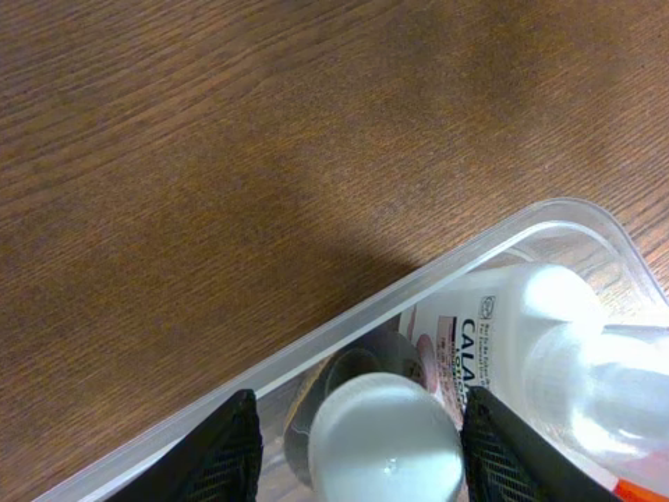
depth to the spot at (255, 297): 20.2 cm
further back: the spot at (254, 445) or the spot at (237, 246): the spot at (237, 246)
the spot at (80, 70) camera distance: 20.6 cm
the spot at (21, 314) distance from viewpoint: 19.3 cm
